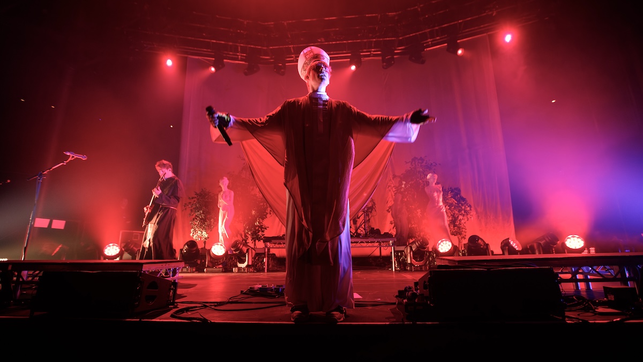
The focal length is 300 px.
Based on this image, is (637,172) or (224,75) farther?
(224,75)

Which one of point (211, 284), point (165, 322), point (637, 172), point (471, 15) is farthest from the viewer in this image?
point (471, 15)

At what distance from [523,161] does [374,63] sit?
18.8ft

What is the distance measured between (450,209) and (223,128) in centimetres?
809

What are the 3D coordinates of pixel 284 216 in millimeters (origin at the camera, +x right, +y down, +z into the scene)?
(-330, 318, 2656)

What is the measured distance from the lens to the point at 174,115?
9914 millimetres

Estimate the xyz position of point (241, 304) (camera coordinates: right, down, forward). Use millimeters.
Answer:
(-712, 1096, 2668)

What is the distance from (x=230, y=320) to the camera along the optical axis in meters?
1.89

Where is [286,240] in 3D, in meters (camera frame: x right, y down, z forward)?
(-0.25, 0.44, 2.20)

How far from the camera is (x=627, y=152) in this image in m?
7.66

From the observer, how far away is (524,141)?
29.7ft

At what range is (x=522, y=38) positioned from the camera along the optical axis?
9.27m

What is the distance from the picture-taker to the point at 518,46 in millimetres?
9352

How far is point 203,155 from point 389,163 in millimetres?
6049

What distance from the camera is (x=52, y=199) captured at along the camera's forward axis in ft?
27.0

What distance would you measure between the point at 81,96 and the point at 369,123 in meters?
9.72

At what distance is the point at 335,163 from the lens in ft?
7.28

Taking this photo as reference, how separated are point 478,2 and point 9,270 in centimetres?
1139

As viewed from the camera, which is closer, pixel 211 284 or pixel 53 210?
pixel 211 284

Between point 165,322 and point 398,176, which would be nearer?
point 165,322

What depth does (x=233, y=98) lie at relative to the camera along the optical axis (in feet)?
34.4

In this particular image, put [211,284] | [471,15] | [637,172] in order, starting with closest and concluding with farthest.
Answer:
1. [211,284]
2. [637,172]
3. [471,15]

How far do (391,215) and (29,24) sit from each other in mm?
10837
